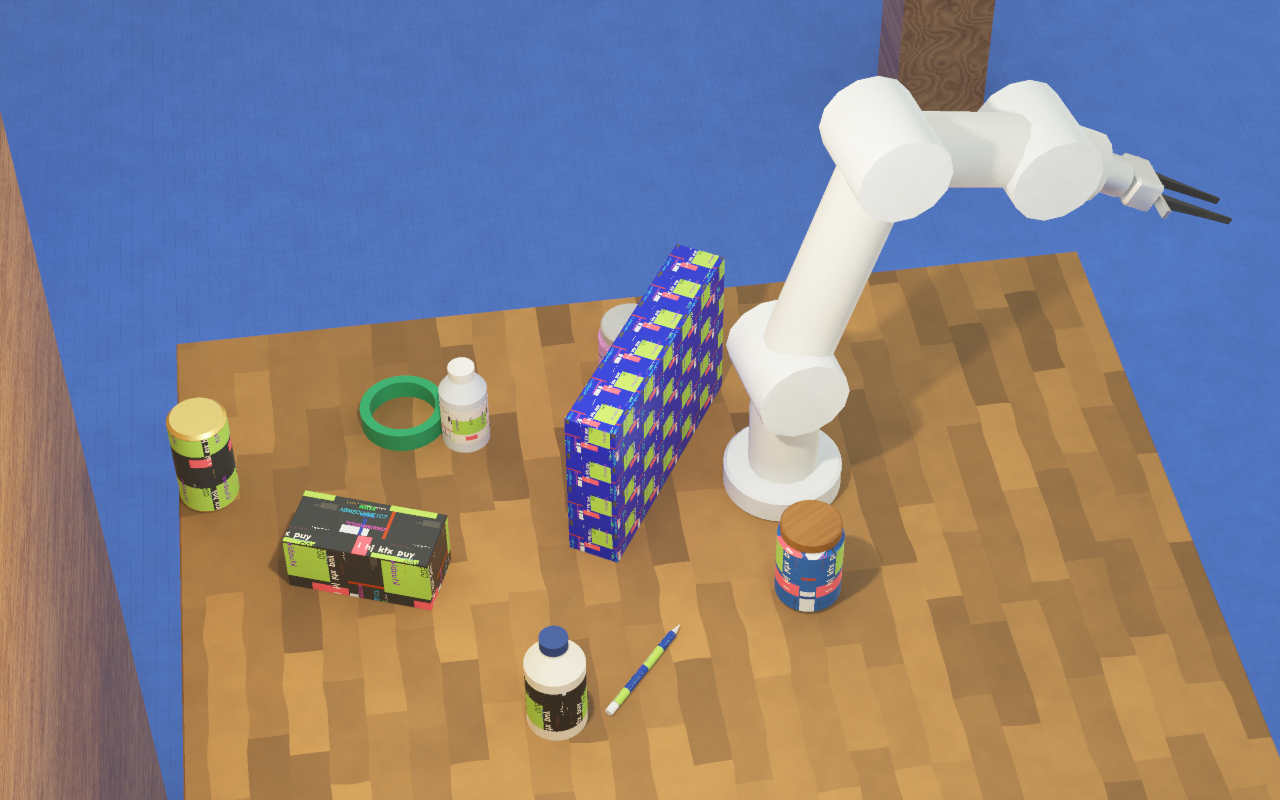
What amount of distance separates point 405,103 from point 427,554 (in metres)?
2.286

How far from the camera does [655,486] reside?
274.5cm

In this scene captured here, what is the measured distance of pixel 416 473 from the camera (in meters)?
2.790

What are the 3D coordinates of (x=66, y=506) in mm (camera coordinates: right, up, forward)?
(-666, -124, 2864)

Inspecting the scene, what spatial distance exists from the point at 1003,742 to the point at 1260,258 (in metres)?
2.136

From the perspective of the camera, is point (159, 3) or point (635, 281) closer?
point (635, 281)

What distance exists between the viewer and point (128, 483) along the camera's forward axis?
4060mm

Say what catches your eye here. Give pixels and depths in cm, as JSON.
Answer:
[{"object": "can", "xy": [202, 454], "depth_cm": 268.1}]

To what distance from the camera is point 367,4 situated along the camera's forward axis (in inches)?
196.29

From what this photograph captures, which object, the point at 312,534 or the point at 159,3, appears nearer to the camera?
the point at 312,534

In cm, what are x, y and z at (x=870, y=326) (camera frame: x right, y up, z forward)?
(27.6, 8.8, 295.4)

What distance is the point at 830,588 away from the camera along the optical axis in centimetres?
262.0

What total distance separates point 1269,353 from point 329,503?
2147 mm

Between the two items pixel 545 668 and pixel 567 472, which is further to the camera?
pixel 567 472

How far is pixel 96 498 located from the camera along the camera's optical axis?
4037mm

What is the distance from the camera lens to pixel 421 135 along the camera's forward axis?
184.67 inches

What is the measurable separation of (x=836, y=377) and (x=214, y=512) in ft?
2.340

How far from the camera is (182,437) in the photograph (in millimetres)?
2666
